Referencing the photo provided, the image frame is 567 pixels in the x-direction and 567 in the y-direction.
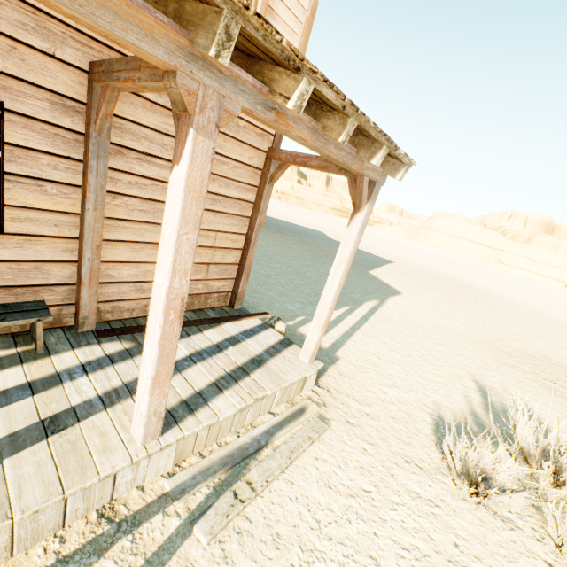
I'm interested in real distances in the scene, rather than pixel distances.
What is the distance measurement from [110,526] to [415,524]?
2.74m

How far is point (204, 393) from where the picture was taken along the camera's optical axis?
302 cm

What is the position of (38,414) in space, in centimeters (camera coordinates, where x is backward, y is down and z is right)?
(-229, 106, -198)

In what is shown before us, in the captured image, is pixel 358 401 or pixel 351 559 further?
pixel 358 401

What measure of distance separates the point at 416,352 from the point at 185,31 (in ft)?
23.9

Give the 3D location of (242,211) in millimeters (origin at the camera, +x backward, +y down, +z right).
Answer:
(-4629, -1179, -673)

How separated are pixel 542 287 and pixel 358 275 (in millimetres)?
66000

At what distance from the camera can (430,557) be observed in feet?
8.32

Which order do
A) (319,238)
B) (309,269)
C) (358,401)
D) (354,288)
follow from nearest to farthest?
1. (358,401)
2. (354,288)
3. (309,269)
4. (319,238)

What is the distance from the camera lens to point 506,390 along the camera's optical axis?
6328 millimetres

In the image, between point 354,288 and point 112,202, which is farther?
point 354,288

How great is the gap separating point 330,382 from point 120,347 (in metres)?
3.11

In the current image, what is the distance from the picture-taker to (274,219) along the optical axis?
29.5m

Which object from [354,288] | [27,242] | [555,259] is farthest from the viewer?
[555,259]

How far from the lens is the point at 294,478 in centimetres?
288

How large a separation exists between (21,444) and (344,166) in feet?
11.9

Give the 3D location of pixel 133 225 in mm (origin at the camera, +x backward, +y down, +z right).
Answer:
(-3494, -715, -1851)

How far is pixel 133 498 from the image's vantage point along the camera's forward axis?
7.57ft

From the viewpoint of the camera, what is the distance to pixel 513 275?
65.8 meters

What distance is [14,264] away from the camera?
2.83 meters

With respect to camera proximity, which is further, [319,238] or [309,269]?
[319,238]

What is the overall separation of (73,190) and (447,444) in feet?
16.9

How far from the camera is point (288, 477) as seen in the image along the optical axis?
2.87 m
